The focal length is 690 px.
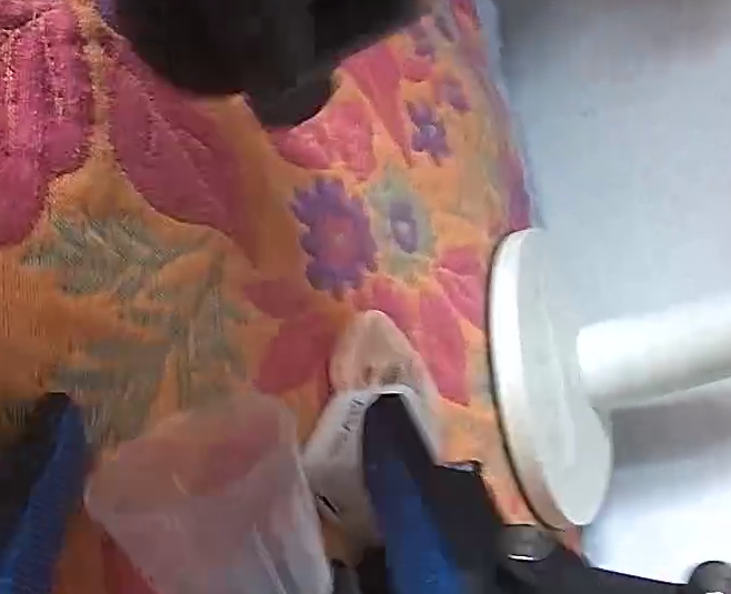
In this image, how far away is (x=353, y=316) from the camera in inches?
8.23

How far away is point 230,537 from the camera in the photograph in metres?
0.114

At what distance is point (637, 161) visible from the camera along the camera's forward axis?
43.9 centimetres

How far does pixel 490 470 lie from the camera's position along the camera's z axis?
273 millimetres

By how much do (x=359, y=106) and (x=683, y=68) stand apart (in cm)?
30.0

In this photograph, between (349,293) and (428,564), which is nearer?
(428,564)

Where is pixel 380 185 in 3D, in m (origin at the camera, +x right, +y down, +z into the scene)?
(0.006, -0.040, 0.245)

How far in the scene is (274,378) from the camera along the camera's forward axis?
0.172m

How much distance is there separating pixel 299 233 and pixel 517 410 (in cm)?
14.3

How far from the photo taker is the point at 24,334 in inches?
4.45

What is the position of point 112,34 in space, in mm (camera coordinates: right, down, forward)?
(-59, -63, 148)

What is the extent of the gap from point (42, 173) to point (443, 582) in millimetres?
104

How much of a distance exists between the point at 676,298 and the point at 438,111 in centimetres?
22.6

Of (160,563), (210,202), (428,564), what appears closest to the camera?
(428,564)

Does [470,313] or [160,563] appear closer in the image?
[160,563]

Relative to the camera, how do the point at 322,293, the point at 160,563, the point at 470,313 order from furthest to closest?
the point at 470,313, the point at 322,293, the point at 160,563

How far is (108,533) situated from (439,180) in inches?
8.26

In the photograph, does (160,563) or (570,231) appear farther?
(570,231)

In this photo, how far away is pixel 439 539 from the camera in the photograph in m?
0.088

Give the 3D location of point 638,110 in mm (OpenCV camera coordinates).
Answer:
(195, -123, 440)

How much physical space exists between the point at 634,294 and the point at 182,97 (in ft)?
1.174

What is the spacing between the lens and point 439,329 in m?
0.258

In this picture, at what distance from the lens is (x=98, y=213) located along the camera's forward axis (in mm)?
134
